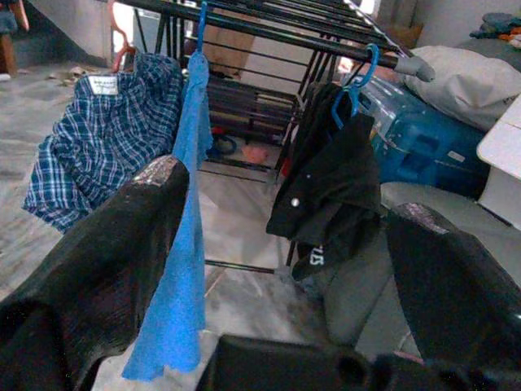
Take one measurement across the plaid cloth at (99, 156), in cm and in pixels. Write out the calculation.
Real size ≈ 28.5 cm
Edge pixels: (57, 228), (160, 55)
Size in the image = √((160 − 57)² + (228 − 55)²) = 201 px
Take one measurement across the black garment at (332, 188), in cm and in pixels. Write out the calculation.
Real size ≈ 23.1 cm
Edge pixels: (314, 246), (355, 116)
Size in the image = √((355 − 314)² + (246 − 116)²) = 136 px
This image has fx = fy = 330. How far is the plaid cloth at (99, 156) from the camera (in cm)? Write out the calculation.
Depth = focal length × real size / size in the image = 330 × 28.5 / 201 = 46.8 cm
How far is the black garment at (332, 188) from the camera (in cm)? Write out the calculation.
Depth = focal length × real size / size in the image = 330 × 23.1 / 136 = 56.1 cm
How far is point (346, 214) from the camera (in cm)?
55.9
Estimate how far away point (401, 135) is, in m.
0.849
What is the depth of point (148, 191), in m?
0.075
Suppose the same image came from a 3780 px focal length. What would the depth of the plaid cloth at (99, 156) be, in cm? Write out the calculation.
Depth = focal length × real size / size in the image = 3780 × 28.5 / 201 = 536.0 cm
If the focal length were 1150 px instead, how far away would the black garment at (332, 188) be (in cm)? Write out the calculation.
Depth = focal length × real size / size in the image = 1150 × 23.1 / 136 = 195.3 cm
